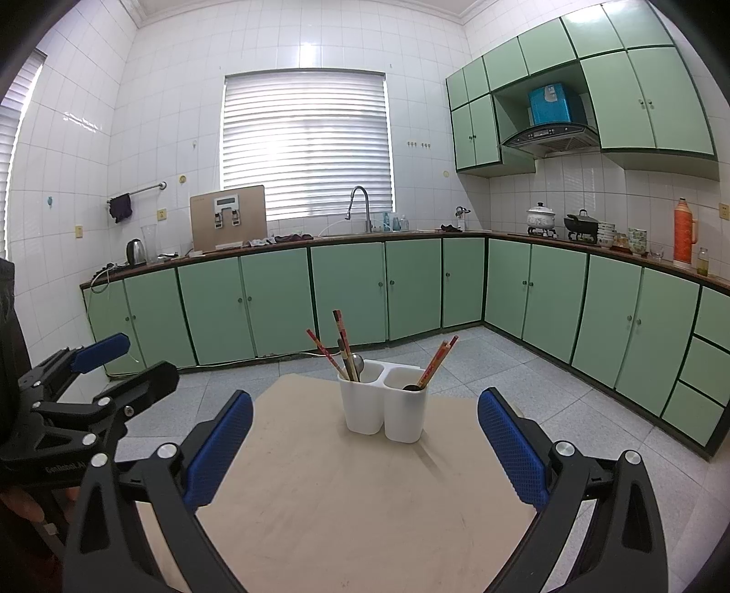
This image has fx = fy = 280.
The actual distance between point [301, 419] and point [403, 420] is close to 21.7 cm.
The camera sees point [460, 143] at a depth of 218.5 cm.
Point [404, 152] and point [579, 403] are 232.3 cm apart.
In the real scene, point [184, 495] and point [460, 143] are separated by 283.5 cm, point to point.
